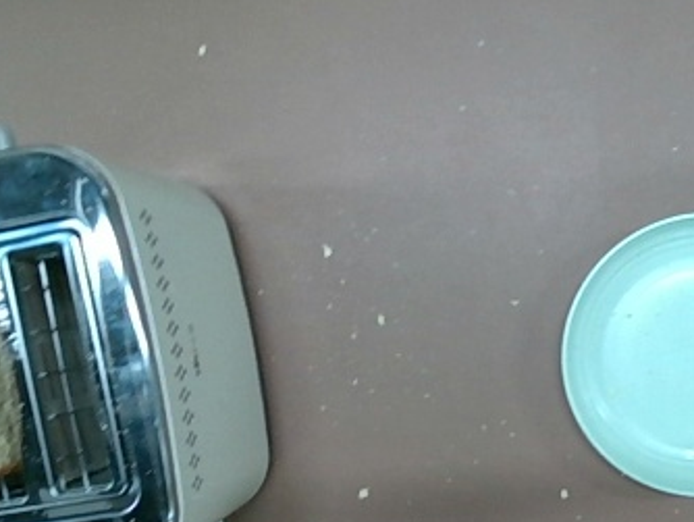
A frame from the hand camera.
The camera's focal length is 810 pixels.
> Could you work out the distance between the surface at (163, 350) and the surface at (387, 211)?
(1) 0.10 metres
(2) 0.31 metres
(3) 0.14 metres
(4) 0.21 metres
(4) 0.21 metres
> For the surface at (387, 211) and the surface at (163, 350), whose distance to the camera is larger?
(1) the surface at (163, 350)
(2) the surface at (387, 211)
(2) the surface at (387, 211)
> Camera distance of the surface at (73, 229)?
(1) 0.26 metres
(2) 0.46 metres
(2) 0.46 metres
